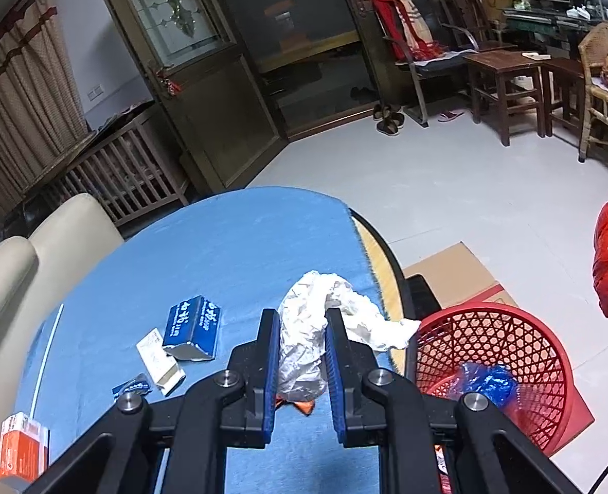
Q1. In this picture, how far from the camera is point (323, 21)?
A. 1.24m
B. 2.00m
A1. B.

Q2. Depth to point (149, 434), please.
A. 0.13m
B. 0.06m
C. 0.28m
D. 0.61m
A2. B.

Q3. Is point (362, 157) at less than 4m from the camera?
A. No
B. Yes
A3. B.

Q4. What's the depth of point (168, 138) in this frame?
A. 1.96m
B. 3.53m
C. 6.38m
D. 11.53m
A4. A.

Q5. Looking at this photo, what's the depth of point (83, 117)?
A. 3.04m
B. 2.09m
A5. B.

